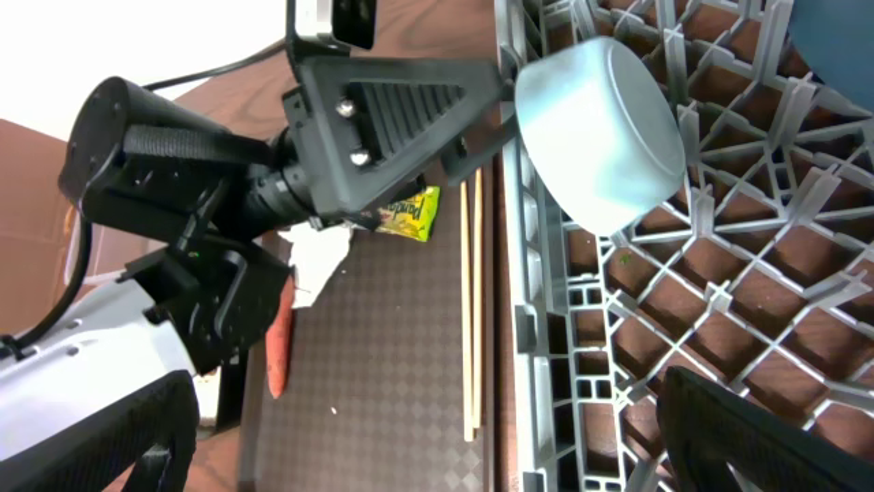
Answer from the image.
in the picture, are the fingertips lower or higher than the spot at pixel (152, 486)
higher
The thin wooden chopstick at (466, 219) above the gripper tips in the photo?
yes
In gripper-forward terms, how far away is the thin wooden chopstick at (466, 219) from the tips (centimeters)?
31.4 cm
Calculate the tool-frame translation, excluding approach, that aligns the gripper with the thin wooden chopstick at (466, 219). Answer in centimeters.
right by 2.9 cm; down by 8.0 cm
